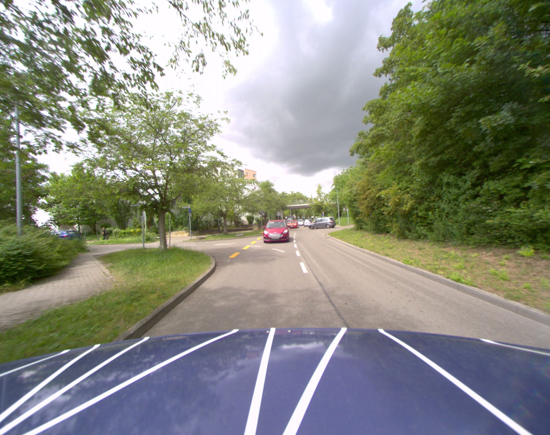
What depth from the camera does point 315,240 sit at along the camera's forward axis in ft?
52.8

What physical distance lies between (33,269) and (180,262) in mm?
3877

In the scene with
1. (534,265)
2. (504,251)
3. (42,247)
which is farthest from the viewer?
(42,247)

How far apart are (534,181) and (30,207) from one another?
16504 mm

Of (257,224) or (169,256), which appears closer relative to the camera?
(169,256)

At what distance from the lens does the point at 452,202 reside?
7.14m

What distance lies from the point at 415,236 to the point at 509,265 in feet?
14.6

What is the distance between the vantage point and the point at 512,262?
4984mm

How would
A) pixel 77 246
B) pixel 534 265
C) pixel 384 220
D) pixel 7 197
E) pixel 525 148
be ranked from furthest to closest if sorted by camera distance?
pixel 77 246 > pixel 384 220 > pixel 7 197 > pixel 525 148 > pixel 534 265

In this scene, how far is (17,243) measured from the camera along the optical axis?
5.47 meters

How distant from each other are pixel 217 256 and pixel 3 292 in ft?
22.1

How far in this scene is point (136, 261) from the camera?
8351mm

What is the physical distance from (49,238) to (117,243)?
1416cm

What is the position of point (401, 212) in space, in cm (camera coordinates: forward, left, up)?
(913, -543, 22)

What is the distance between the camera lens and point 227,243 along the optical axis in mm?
16400

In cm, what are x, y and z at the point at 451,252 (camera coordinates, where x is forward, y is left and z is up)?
(678, -566, -113)

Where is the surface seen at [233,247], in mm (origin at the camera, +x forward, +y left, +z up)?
(14143, 2867, -2040)

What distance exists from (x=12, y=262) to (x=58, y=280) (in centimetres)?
131

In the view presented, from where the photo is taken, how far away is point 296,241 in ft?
52.2

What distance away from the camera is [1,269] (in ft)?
17.0

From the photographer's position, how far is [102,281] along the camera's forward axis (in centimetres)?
629

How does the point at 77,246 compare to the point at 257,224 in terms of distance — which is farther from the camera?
the point at 257,224
